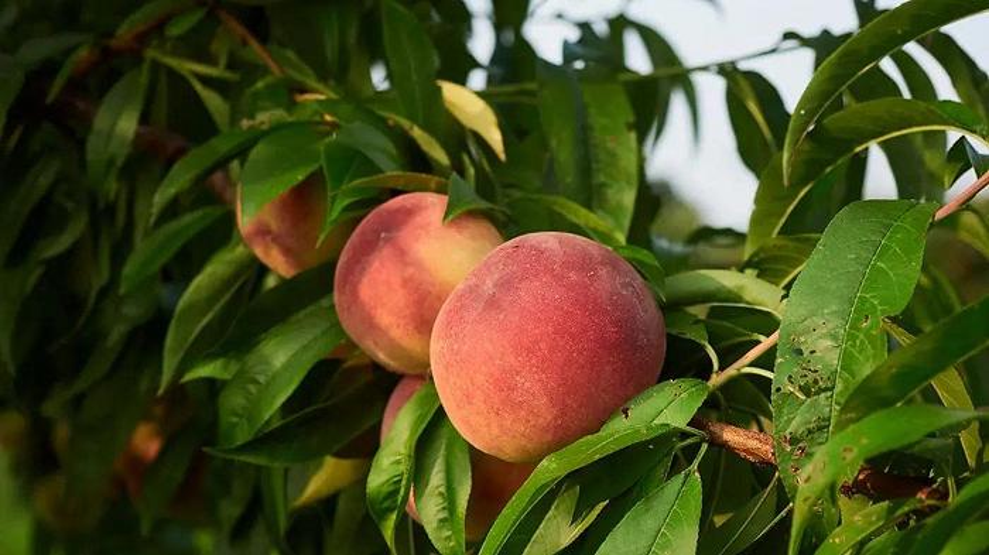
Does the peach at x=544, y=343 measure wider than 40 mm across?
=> Yep
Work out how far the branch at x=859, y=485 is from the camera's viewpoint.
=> 533 mm
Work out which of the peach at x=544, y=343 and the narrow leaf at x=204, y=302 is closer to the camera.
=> The peach
